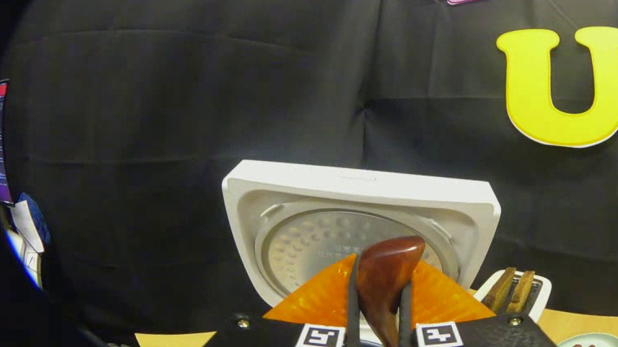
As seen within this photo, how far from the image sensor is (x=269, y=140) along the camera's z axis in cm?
73.1

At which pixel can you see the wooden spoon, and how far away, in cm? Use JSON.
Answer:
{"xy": [387, 287], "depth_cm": 10.0}

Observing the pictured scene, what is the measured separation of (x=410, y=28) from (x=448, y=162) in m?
0.524

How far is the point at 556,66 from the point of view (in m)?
0.312

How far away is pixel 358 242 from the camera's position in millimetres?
198

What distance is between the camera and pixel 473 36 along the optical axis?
1.607ft

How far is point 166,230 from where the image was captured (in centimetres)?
64.9

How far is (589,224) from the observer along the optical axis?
0.277m

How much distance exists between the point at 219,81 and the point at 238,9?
0.842 ft

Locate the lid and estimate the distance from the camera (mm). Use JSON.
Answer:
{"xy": [358, 214], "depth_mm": 187}

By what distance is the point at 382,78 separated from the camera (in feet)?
2.627

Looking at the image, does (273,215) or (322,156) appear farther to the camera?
(322,156)

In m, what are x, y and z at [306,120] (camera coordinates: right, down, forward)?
(-0.011, -0.177, 0.767)

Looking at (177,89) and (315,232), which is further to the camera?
(177,89)

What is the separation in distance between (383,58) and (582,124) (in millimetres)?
684

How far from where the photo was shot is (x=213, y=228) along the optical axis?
2.273 feet

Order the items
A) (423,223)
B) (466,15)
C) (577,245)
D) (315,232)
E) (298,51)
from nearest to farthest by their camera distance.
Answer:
1. (423,223)
2. (315,232)
3. (577,245)
4. (466,15)
5. (298,51)

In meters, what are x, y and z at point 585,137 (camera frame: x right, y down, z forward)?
(0.515, -0.060, 0.282)

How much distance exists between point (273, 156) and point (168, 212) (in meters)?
0.356
